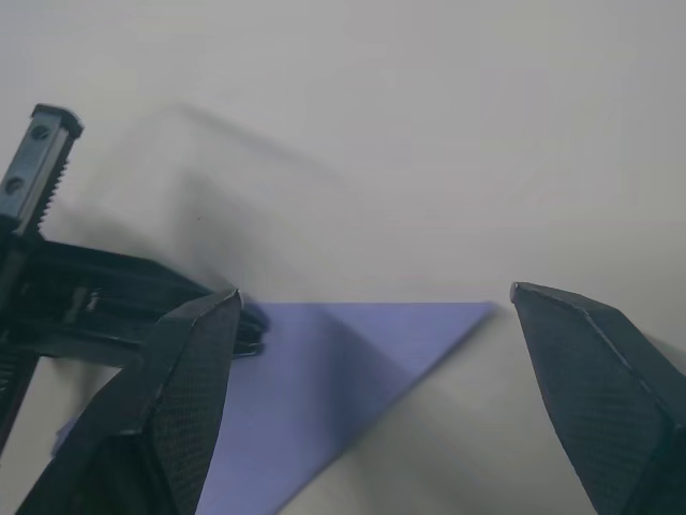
The camera sees pixel (39, 326) at a depth of 12.3cm.
From the lens, pixel (74, 141) is about 14.4cm away.
The camera depth at pixel (668, 364) is 6.3cm.
Pixel (546, 403) appears at a camera distance of 8.6cm.
The camera sees pixel (300, 277) at a depth of 13.4cm.
The distance between the lens and pixel (352, 499) is 10.4cm.
Taking depth into account, pixel (74, 141) and pixel (668, 364) are 17.3cm apart.
